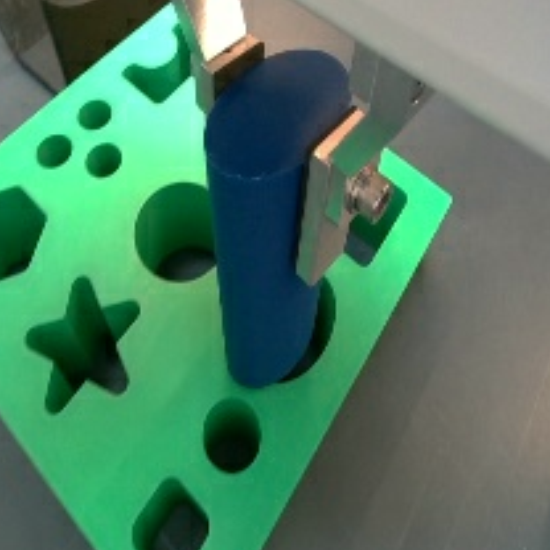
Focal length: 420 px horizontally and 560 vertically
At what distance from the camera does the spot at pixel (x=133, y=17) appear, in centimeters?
33.0

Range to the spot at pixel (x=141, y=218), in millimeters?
235

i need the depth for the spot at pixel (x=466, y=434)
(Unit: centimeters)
24.7

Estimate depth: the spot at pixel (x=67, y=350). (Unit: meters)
0.216

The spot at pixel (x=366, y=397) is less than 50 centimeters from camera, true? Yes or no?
Yes.

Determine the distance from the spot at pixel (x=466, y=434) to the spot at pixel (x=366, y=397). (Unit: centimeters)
6.0

